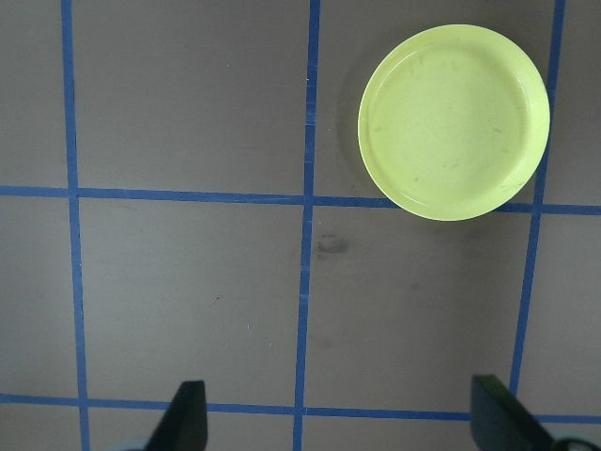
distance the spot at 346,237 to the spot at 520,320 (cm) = 21.3
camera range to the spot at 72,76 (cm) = 43.2
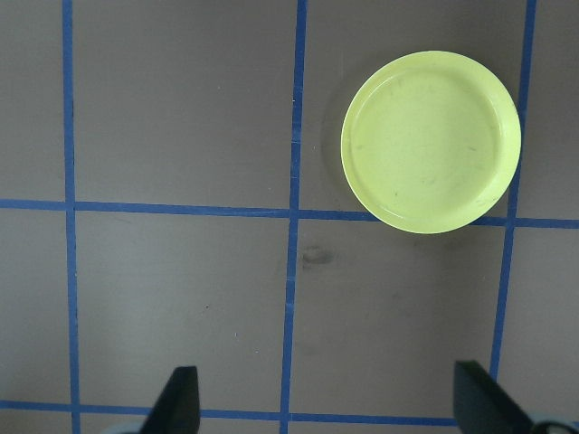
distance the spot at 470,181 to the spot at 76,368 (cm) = 49.2
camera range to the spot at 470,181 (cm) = 44.9
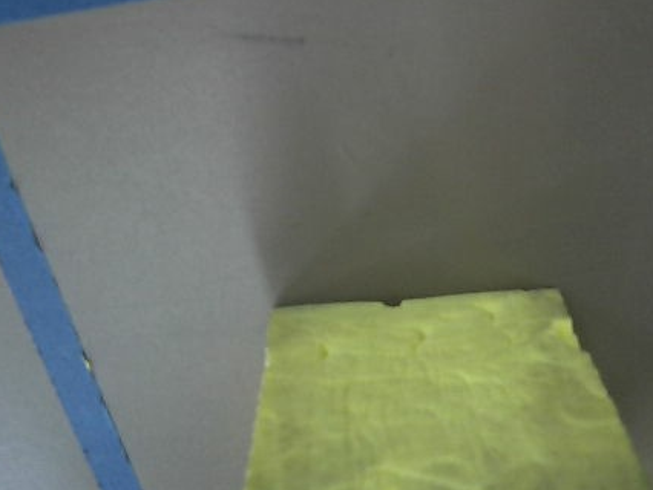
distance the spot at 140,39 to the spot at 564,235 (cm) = 9.1
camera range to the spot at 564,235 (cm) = 14.5
